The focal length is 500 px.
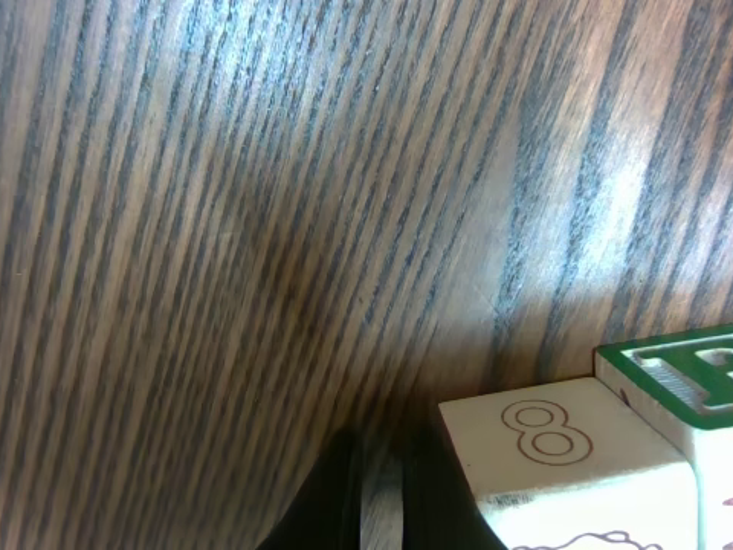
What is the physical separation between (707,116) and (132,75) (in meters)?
0.096

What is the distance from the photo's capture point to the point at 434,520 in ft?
0.201

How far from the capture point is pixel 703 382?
0.251 feet

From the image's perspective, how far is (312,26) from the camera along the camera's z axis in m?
0.078

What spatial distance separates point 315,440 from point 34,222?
0.205 ft

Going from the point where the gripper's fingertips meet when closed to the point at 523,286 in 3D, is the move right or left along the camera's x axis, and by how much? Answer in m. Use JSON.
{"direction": "right", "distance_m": 0.029}

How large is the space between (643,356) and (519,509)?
38 millimetres

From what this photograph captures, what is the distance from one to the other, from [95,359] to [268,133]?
0.168 feet

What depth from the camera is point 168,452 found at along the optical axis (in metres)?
0.094

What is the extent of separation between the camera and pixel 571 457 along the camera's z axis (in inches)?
2.84

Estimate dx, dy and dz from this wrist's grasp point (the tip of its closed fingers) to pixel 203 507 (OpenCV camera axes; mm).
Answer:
(-32, 12, 2)

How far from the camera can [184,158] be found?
0.267 feet

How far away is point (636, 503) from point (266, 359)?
6.2 centimetres

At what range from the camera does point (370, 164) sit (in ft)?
0.272

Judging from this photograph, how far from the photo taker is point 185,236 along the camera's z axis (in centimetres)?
8.5

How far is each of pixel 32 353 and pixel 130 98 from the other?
4.9cm

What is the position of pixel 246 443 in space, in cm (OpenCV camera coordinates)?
(-2.3, 3.2, 9.5)

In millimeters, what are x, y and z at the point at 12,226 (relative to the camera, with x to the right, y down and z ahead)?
(-59, -8, 83)

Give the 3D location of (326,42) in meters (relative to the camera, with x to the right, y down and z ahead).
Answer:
(-0.006, -0.037, 0.078)

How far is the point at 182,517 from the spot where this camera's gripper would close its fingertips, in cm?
3.9

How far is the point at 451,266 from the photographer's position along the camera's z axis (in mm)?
88
